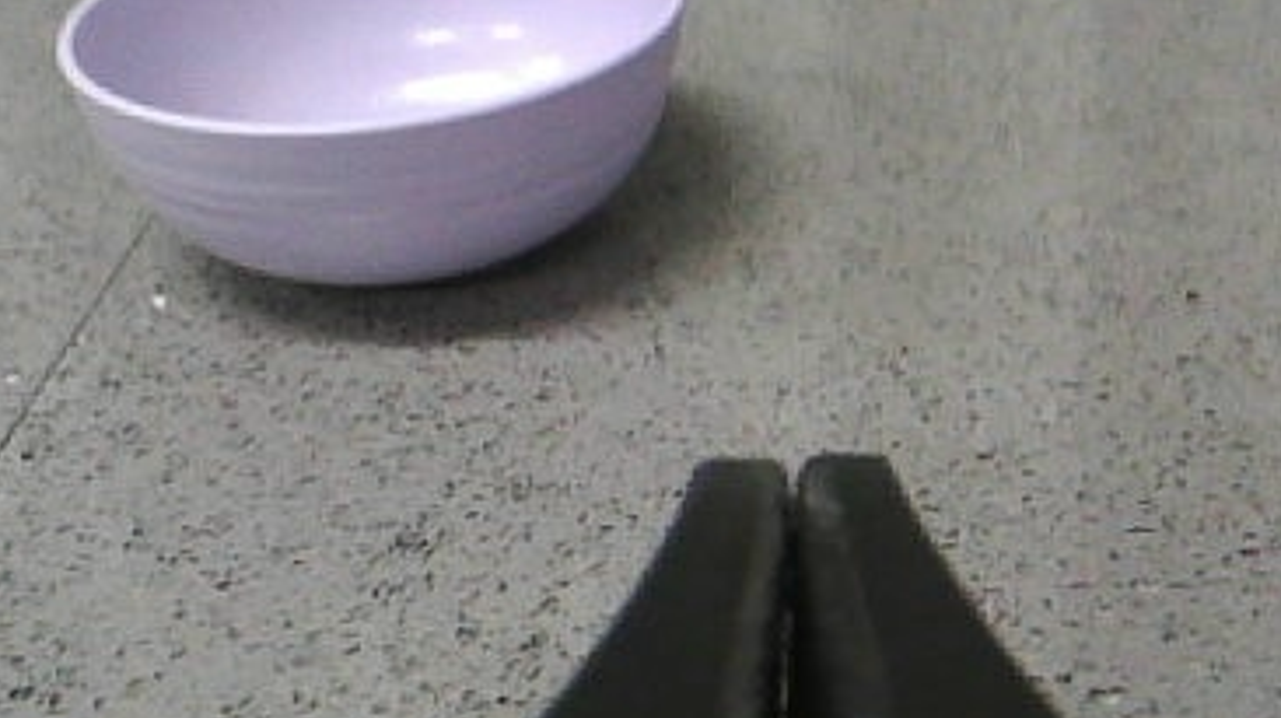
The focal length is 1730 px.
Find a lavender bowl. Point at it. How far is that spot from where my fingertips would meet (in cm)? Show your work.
Where the fingertips would meet: at (801, 583), depth ≈ 12.0 cm
Lavender bowl: at (358, 92), depth ≈ 43.3 cm
Forward = object depth - fingertip depth = 43.3 - 12.0 = 31.3 cm
Right of the fingertips ≈ -11.0 cm
Down from the fingertips ≈ -4.4 cm
Total distance = sqrt(forward^2 + right^2 + down^2) = sqrt(31.3^2 + (-11.0)^2 + (-4.4)^2) = 33.5 cm
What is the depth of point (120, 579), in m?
0.299
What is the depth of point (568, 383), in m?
0.348
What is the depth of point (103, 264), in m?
0.397
